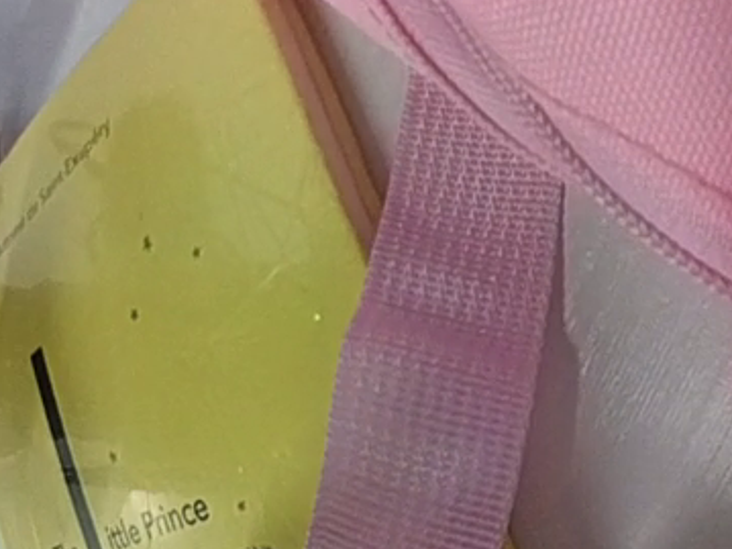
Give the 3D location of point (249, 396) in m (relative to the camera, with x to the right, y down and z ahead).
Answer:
(-0.019, 0.020, 0.111)

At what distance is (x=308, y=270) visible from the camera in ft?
0.345

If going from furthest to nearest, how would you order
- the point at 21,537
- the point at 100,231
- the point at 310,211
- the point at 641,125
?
the point at 21,537
the point at 100,231
the point at 310,211
the point at 641,125

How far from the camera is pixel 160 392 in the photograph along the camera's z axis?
0.408 ft

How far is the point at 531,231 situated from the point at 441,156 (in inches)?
0.68

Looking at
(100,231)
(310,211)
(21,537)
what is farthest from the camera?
(21,537)

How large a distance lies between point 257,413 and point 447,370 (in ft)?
0.116

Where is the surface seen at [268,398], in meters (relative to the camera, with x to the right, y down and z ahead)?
(-0.015, 0.020, 0.109)

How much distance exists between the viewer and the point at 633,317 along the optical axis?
8.8 cm

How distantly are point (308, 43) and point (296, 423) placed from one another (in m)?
0.063

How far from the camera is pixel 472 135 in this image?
0.099 m

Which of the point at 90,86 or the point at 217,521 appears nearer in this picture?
the point at 217,521

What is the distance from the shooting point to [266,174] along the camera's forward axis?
0.363 ft

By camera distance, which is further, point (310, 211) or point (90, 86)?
point (90, 86)

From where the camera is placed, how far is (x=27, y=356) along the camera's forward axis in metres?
0.154

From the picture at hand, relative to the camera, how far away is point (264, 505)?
10.9 cm

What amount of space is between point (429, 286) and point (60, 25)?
13.7 centimetres

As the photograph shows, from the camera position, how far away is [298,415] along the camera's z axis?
0.105 m

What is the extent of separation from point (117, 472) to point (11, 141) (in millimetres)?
110

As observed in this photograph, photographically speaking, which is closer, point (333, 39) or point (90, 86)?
point (333, 39)

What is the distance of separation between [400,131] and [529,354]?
1.51 inches

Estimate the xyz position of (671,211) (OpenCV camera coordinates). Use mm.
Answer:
(29, -7, 63)

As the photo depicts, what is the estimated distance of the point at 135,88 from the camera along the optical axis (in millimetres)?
131
